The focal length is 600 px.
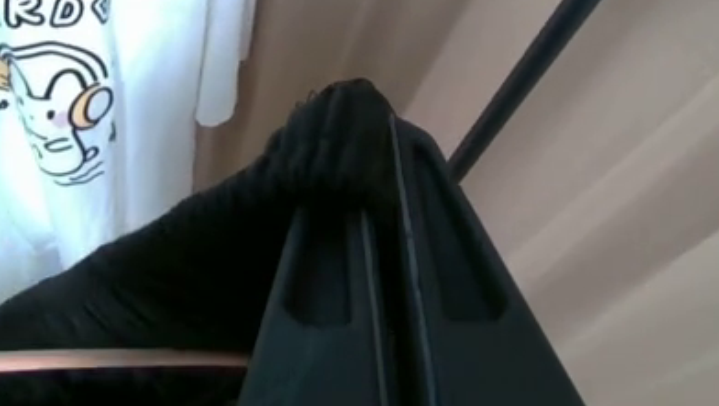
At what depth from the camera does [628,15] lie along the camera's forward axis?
0.614 metres

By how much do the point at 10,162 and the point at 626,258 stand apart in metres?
0.819

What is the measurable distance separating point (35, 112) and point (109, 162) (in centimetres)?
12.4

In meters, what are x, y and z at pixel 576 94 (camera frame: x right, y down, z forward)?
(0.255, -0.128, 0.707)

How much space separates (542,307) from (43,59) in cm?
86.1

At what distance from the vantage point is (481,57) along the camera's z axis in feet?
2.068

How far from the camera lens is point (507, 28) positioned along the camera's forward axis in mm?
594

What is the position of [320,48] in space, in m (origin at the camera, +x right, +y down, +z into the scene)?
(-0.050, -0.198, 0.754)

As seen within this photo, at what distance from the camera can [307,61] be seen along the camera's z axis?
76.3 cm

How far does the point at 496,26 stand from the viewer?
599 mm

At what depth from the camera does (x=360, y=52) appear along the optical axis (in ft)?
2.540

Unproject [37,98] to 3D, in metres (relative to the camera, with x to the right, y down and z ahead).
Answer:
(-0.309, -0.100, 0.553)

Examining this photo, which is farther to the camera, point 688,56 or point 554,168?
point 554,168

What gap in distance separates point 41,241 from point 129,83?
1.092 feet

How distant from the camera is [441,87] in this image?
0.688 meters

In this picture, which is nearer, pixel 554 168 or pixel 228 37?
pixel 228 37

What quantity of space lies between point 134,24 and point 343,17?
0.265 meters

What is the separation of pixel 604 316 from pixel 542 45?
73.0cm

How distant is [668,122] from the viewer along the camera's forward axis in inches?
26.79

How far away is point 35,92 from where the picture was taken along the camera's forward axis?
21.49 inches
